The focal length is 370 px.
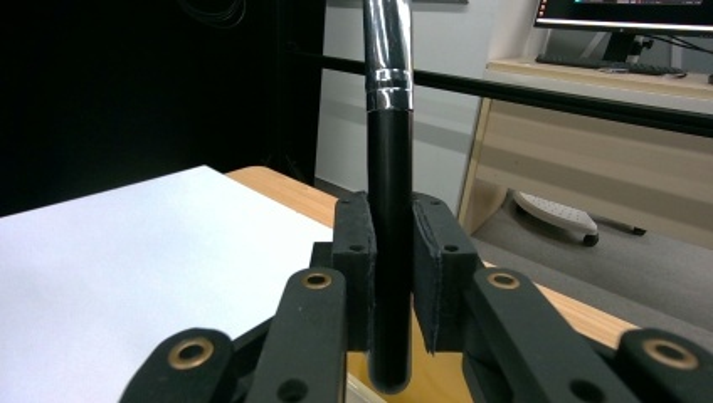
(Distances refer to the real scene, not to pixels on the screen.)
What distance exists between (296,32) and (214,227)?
118.7 centimetres

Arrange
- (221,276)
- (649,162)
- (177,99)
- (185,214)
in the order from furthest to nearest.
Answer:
(177,99) → (649,162) → (185,214) → (221,276)

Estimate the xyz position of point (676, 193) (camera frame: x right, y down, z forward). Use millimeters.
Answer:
(908, -20, 1027)

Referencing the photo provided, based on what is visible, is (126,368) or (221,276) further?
(221,276)

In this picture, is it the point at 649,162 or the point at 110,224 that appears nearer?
the point at 110,224

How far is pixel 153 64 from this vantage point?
1188 millimetres

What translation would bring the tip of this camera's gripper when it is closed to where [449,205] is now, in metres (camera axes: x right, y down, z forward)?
(0.368, 0.012, 1.359)

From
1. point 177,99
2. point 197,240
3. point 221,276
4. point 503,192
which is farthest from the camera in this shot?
point 503,192

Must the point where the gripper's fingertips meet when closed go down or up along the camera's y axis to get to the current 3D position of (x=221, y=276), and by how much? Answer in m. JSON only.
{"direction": "down", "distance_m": 0.061}

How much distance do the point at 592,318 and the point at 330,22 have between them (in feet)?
4.916

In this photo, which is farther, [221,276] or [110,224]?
[110,224]

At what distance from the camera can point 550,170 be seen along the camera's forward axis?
1220 mm

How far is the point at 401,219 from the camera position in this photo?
0.276ft

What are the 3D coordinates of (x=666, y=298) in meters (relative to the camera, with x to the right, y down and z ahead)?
(1.108, 0.346, 1.293)

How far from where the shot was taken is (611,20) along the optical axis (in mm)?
1298

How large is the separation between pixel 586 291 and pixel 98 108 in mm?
1730

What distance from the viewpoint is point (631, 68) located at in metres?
1.180

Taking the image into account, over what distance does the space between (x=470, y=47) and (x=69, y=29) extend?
1.185 metres

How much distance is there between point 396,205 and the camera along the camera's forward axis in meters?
0.083

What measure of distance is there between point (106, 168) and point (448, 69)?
3.889 feet

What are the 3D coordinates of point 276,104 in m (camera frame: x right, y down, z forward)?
(-0.307, -0.372, 1.411)

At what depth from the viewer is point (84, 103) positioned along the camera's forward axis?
1077 millimetres

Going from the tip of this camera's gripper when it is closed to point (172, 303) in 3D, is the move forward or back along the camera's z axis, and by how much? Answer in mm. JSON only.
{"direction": "forward", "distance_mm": 180}

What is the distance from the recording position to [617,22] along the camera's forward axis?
4.227ft

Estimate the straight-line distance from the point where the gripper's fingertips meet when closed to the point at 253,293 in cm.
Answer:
23.1

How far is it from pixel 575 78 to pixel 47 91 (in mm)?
1496

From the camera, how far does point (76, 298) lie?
0.951ft
